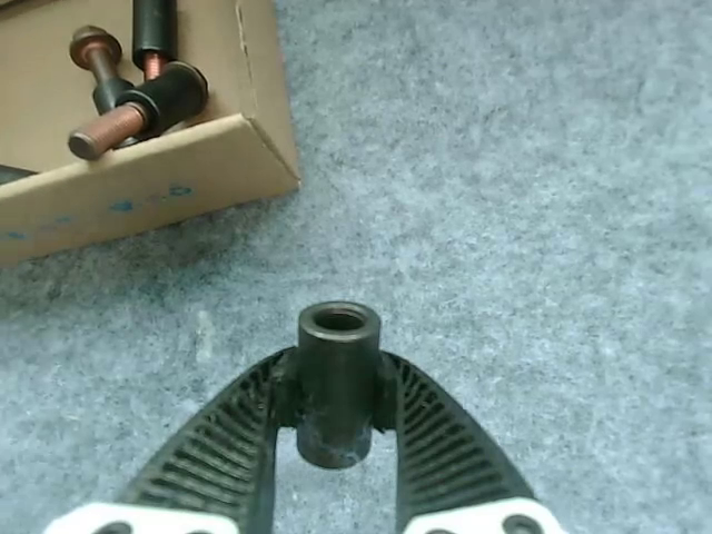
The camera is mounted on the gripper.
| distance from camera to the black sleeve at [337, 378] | 105 mm |
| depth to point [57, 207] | 173 mm |
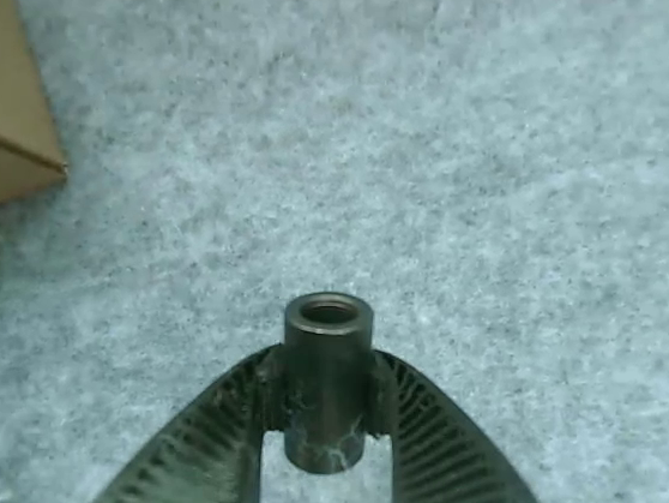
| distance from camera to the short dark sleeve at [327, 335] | 106 mm |
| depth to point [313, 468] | 116 mm |
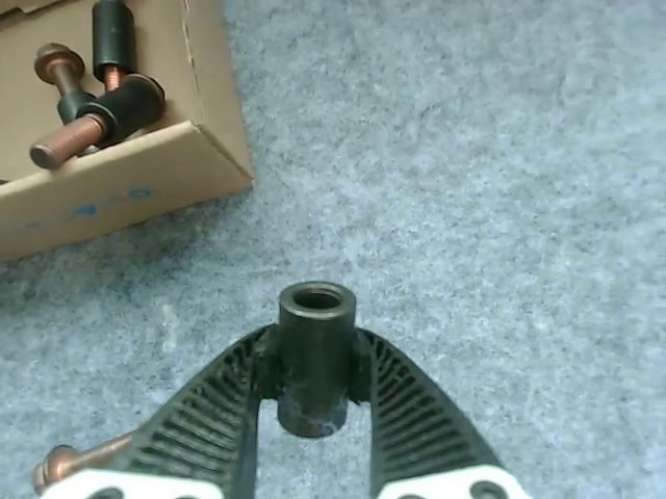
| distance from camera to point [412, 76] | 196 mm |
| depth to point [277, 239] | 192 mm |
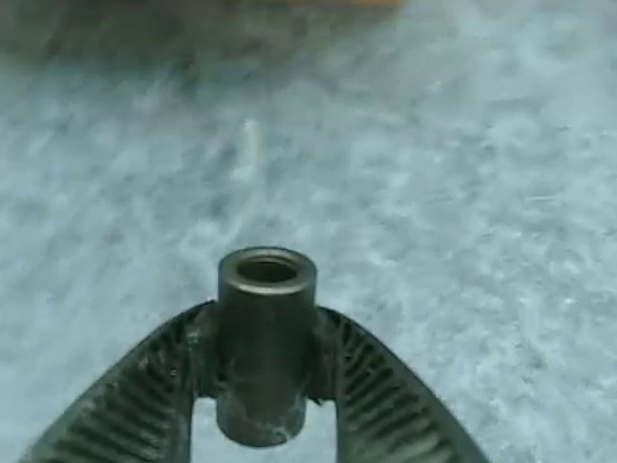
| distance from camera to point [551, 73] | 179 mm |
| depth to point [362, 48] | 185 mm |
